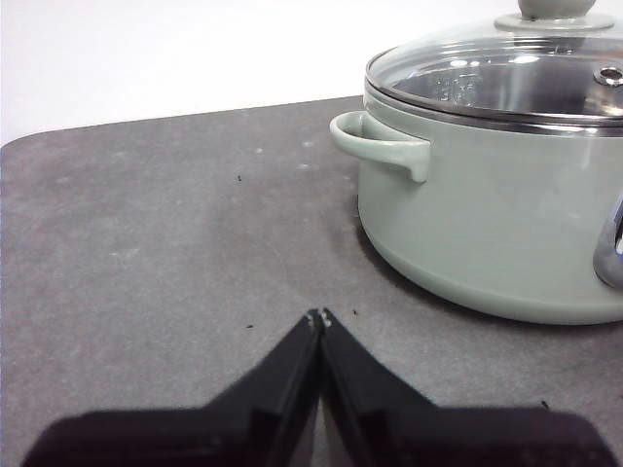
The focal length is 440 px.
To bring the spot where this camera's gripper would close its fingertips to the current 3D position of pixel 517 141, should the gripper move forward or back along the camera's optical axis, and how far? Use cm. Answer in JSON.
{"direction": "forward", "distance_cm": 8.2}

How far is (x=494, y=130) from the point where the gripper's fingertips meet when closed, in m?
0.144

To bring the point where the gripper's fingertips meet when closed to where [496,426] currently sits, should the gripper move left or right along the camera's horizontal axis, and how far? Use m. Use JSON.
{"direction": "right", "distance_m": 0.022}

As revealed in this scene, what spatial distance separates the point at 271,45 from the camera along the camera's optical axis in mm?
713

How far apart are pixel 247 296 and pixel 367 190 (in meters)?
0.119

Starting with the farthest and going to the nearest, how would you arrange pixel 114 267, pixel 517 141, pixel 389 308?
pixel 114 267 → pixel 389 308 → pixel 517 141

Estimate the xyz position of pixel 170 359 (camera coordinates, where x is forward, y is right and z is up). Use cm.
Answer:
(28.5, -9.5, -8.1)

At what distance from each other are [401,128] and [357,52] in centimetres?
55.1

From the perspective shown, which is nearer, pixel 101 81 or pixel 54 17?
pixel 54 17

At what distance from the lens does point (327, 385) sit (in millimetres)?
105

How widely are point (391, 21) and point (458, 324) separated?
602mm

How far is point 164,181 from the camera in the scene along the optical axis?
51.4cm

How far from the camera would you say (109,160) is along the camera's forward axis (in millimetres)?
584

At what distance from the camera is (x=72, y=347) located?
0.298 metres

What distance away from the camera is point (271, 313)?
1.033ft

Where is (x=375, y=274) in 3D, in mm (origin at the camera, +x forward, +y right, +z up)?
(343, 44, -32)

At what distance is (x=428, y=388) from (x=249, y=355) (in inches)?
4.40

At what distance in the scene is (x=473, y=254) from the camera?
25.4cm

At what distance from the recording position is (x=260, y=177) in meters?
0.507

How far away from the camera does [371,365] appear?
9.5 cm

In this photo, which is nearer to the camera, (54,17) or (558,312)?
(558,312)

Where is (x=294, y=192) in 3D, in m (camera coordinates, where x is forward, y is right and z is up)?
(0.470, -0.026, 0.045)

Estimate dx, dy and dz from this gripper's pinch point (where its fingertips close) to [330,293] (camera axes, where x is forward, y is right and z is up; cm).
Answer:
(19.6, 0.9, -1.7)

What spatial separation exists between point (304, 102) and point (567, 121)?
22.80 inches

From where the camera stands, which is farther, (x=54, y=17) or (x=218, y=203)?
(x=54, y=17)

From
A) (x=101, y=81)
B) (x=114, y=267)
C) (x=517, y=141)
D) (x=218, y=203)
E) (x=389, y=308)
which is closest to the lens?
(x=517, y=141)

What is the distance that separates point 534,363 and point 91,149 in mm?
606
